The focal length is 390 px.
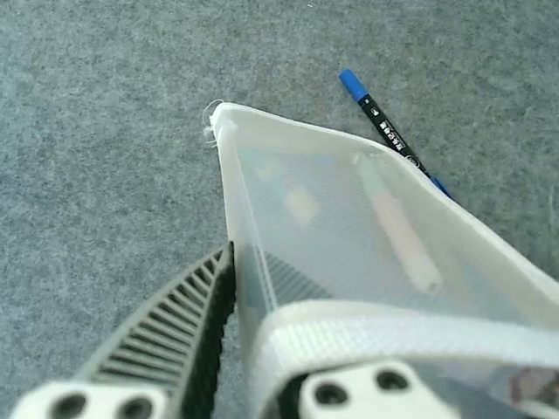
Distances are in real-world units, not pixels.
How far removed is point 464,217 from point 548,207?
0.237ft

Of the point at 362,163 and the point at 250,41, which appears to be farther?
the point at 250,41

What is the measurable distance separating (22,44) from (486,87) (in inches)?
14.42

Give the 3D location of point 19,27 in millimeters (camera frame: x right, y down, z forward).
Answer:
(-206, -145, 313)

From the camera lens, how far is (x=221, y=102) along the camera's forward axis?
0.303 meters

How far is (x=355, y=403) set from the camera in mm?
69

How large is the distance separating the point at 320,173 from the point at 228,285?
0.461 ft

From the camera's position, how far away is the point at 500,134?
0.303m

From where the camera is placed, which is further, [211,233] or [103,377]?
[211,233]

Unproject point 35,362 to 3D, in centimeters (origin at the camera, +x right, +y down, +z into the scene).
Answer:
(-16.1, 10.1, 26.3)

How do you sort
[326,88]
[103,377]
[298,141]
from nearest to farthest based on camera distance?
[103,377]
[298,141]
[326,88]

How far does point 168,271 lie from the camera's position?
277 millimetres

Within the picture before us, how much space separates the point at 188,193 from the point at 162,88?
86 mm

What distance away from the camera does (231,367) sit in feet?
0.866

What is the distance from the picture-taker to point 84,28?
0.313m

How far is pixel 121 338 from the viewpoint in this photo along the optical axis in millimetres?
93

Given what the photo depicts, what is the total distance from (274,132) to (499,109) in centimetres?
18.0

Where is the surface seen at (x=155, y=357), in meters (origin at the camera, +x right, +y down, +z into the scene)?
(-0.028, 0.033, 0.089)

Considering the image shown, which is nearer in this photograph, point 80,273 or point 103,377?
point 103,377

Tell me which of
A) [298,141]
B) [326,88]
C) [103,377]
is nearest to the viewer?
[103,377]

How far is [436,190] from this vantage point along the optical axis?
10.81 inches

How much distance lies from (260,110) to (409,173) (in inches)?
4.69

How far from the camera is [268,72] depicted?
309mm
